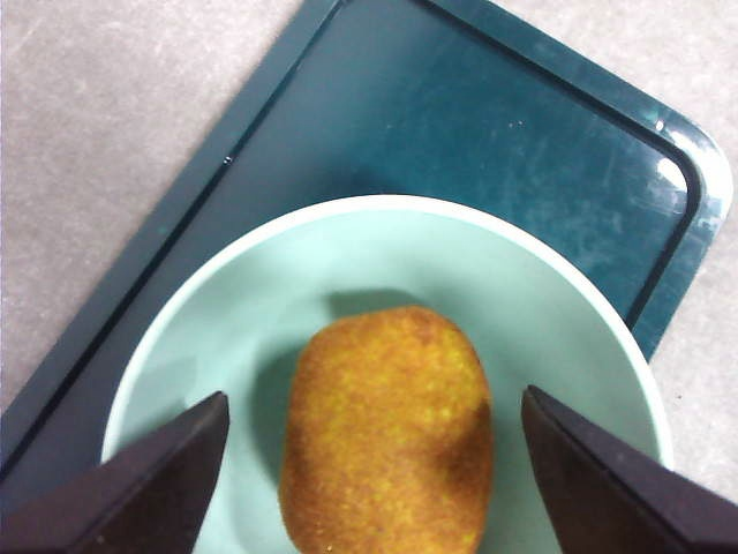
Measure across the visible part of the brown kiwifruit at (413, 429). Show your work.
True size: about 5.1 cm
Edges: (285, 429), (491, 429)
Apparent size = 491 - 285 = 206 px
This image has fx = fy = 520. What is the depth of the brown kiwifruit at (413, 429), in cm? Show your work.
Distance from the camera = focal length * true size / apparent size = 520 * 5.1 / 206 = 12.9 cm
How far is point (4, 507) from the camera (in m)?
0.159
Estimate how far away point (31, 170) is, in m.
0.181
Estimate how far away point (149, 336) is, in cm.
11.5
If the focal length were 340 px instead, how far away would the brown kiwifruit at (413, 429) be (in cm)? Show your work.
Distance from the camera = focal length * true size / apparent size = 340 * 5.1 / 206 = 8.4 cm
